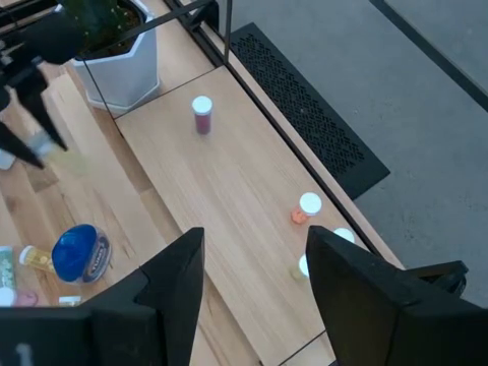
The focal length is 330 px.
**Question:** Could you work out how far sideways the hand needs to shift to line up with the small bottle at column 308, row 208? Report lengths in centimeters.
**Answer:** right 9.1 centimetres

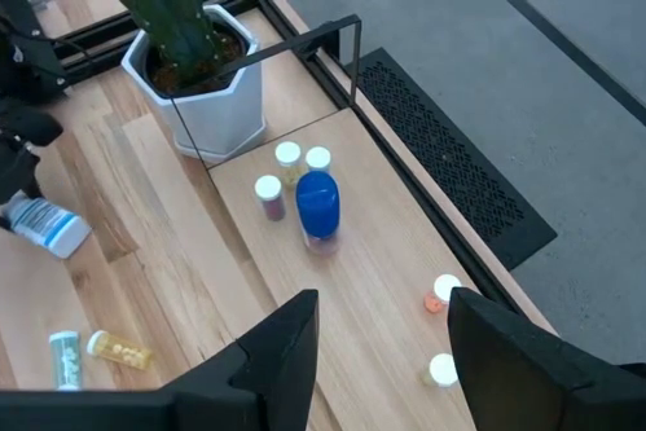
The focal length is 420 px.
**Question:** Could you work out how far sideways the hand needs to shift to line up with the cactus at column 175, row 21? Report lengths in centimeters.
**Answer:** left 16.8 centimetres

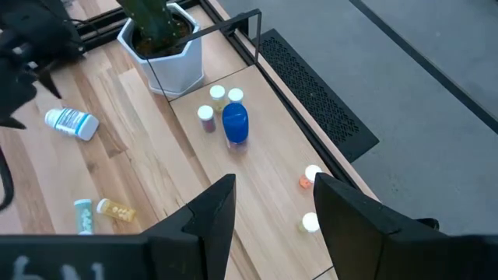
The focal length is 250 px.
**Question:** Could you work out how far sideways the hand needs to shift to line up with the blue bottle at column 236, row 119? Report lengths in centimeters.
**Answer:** left 3.4 centimetres

